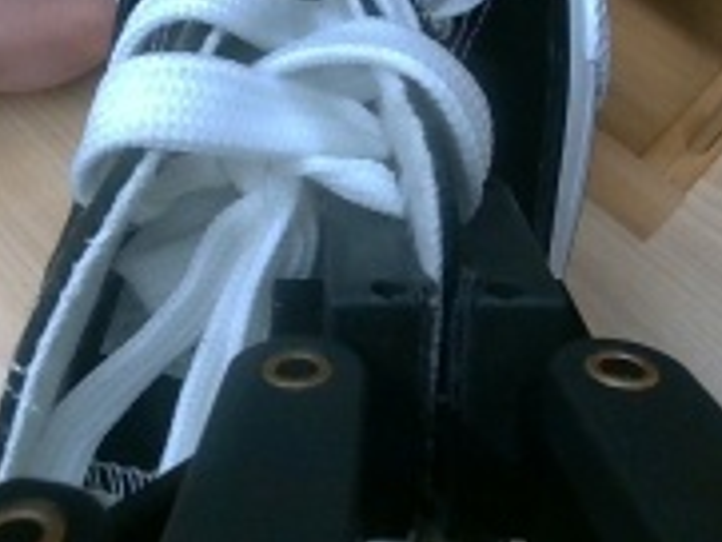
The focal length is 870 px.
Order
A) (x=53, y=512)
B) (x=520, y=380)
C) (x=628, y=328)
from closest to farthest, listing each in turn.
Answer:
(x=53, y=512)
(x=520, y=380)
(x=628, y=328)

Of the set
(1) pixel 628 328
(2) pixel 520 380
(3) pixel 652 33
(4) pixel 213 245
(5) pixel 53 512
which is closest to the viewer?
(5) pixel 53 512

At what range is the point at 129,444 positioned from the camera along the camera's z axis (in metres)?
0.119

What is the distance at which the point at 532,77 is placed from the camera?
0.129 m

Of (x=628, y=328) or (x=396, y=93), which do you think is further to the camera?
(x=628, y=328)

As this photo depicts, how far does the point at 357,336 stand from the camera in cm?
8.1

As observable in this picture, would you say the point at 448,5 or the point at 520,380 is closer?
the point at 520,380

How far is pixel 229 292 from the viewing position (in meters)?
0.105

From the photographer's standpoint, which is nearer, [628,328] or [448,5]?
[448,5]

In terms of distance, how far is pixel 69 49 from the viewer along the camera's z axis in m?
0.286

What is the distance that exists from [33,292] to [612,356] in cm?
27.3

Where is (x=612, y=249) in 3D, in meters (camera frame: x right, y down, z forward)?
(0.089, -0.008, 0.312)

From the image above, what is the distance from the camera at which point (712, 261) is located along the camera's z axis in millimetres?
310

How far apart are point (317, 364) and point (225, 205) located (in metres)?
0.041

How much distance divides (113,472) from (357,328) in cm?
5.5

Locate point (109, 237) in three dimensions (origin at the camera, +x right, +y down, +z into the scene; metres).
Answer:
(-0.030, -0.004, 0.103)

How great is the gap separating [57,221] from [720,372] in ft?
0.787

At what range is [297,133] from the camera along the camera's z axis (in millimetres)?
97

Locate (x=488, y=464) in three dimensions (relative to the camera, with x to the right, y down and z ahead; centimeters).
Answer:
(1.2, 1.8, 8.4)

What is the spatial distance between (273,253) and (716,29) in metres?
0.290

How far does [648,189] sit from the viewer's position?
1.014ft

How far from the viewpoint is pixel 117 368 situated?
0.110 metres

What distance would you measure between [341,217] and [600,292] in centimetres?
22.7
